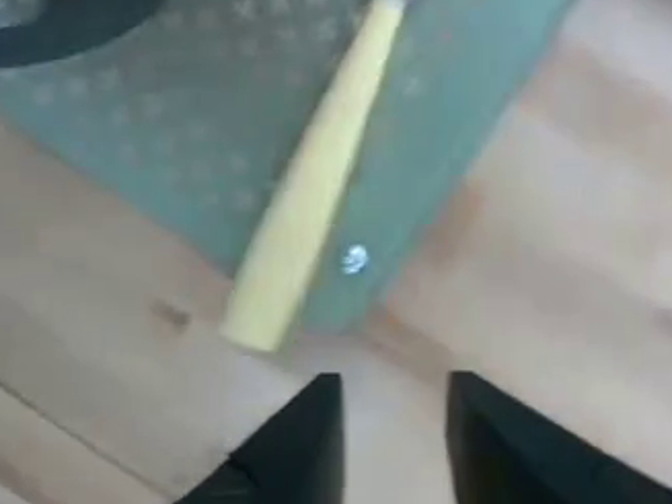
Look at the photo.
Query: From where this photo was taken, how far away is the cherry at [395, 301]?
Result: I can't see the cherry here.
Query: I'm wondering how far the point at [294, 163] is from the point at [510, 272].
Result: About 16.8 cm, straight-line.
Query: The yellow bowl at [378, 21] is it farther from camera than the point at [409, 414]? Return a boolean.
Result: No yellow bowl in view, so I can't say.
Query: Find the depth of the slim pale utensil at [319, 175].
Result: Roughly 19.7 cm.
